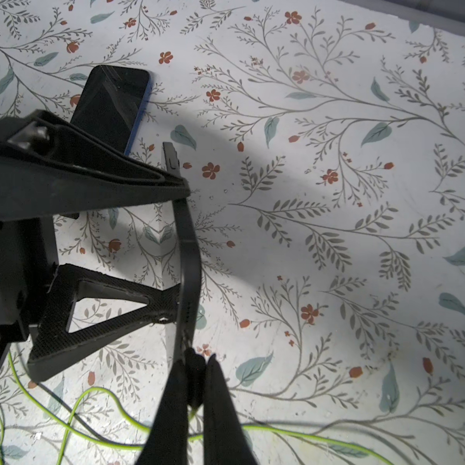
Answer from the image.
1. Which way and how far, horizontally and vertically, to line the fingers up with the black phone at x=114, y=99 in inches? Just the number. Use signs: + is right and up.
[-3.5, 3.1]
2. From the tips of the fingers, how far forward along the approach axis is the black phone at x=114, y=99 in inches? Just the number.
9.1
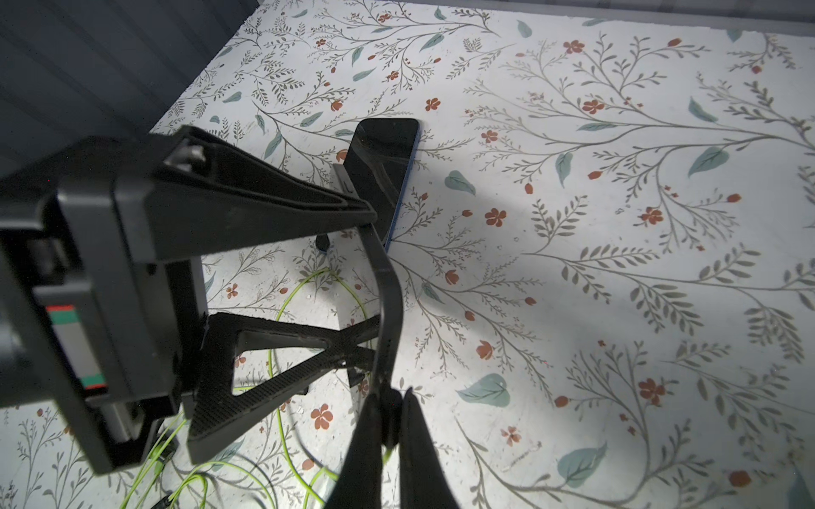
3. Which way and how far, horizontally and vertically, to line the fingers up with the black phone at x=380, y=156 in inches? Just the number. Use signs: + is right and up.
[-0.6, 1.6]
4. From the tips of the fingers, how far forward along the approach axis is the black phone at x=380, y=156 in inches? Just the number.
8.9
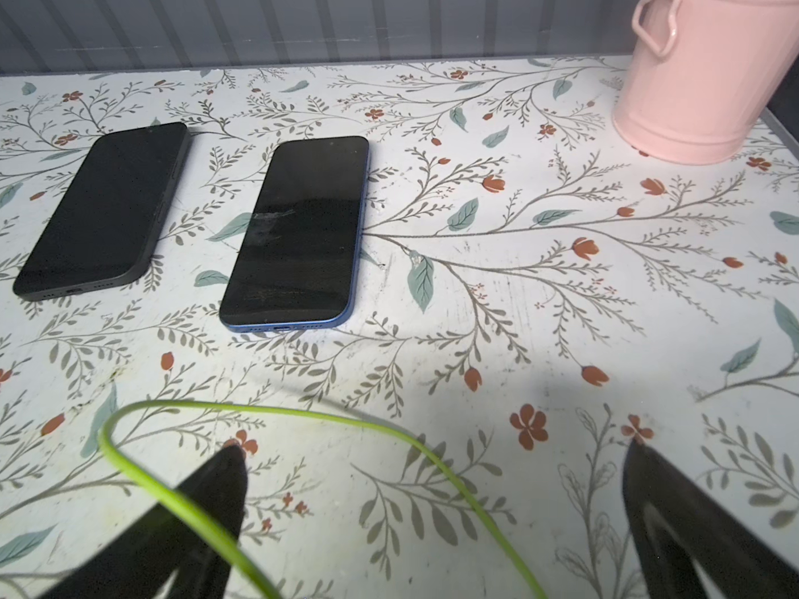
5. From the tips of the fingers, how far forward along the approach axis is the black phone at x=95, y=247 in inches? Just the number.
5.5
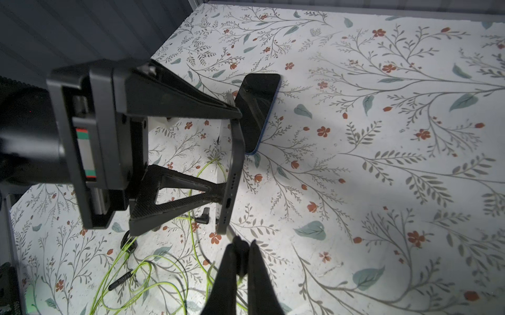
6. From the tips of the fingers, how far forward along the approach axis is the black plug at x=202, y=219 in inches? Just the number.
4.6
